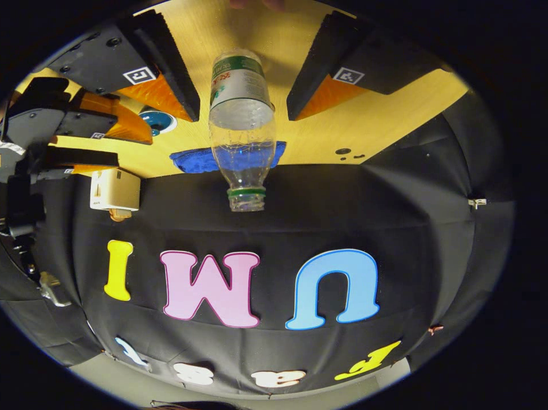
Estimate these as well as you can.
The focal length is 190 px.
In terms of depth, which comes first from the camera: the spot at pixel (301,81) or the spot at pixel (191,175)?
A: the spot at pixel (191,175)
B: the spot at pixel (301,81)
B

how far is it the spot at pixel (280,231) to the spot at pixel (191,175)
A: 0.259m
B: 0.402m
B

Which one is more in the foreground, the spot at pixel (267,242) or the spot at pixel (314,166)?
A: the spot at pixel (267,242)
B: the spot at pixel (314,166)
A

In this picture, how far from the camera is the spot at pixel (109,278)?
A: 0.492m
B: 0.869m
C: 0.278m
A

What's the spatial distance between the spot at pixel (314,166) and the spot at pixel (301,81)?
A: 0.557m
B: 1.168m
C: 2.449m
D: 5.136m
A

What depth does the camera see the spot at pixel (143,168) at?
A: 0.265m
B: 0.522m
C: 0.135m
B

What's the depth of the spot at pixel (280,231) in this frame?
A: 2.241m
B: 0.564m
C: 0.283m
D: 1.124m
B

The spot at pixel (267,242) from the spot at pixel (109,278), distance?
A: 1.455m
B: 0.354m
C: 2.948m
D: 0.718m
D

